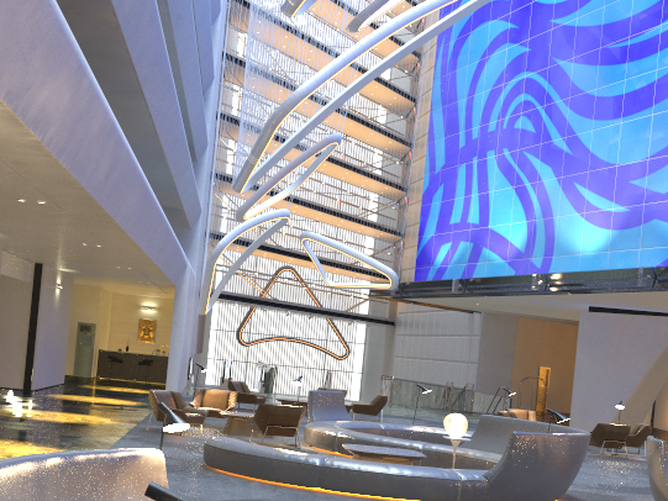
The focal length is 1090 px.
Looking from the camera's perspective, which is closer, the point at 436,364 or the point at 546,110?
the point at 546,110

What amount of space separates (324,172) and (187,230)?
18775 millimetres

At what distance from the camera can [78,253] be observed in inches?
952

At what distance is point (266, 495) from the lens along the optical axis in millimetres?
12670

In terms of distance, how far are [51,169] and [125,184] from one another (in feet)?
12.7

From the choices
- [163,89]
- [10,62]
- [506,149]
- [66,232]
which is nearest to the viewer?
[10,62]

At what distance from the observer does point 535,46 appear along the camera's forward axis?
3879cm

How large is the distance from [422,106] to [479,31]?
67.9 feet

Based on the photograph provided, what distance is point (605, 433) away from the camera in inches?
995

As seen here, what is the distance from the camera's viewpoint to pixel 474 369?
49.7 m

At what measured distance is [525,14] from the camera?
1562 inches

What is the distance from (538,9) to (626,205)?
30.3ft

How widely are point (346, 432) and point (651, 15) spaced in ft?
63.7

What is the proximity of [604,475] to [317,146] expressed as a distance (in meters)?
15.6

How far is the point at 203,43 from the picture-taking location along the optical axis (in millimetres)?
35947

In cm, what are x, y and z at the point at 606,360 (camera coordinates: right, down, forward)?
(881, 363, 3643)

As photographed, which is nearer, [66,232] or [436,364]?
[66,232]

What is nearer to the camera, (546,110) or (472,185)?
(546,110)

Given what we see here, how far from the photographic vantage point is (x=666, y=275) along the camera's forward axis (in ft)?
93.5

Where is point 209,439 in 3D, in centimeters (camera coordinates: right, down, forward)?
(-172, 263, 1496)

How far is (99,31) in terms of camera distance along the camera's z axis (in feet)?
60.1

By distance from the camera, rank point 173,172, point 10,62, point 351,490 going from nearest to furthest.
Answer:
point 10,62, point 351,490, point 173,172

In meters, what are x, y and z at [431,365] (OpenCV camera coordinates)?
(4.92, 5.87, 55.95)
